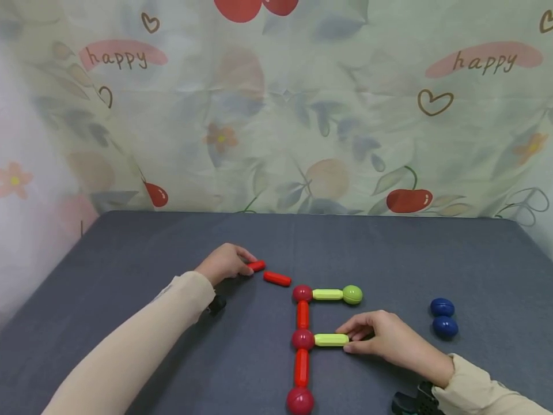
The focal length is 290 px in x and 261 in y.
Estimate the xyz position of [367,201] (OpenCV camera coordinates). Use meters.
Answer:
(0.215, -0.016, 0.674)

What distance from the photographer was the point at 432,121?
0.52m

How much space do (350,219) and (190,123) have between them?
43.0 cm

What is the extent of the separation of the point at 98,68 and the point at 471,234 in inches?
33.19

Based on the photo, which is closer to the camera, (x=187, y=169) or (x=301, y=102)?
(x=301, y=102)

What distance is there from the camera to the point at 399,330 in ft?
1.24

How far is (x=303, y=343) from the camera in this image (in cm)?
42.8

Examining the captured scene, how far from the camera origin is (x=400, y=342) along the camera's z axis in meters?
0.36

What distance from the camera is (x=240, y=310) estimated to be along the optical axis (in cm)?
49.1

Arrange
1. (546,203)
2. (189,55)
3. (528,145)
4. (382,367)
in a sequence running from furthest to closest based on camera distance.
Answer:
(546,203)
(528,145)
(189,55)
(382,367)

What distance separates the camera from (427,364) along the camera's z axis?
1.112 ft

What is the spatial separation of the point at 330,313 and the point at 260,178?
35.9cm

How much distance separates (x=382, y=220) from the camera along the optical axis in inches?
27.15

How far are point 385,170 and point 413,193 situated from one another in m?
0.10

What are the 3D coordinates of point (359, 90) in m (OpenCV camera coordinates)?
(0.153, -0.238, 0.526)

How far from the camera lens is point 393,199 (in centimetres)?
66.3

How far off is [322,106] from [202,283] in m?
0.41

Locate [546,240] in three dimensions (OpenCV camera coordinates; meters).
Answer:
(0.609, 0.082, 0.645)

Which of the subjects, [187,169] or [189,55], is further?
[187,169]

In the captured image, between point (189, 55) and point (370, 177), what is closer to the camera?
point (189, 55)

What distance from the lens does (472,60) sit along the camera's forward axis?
446 millimetres

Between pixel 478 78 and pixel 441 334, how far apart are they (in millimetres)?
456

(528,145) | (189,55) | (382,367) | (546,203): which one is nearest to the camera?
(382,367)
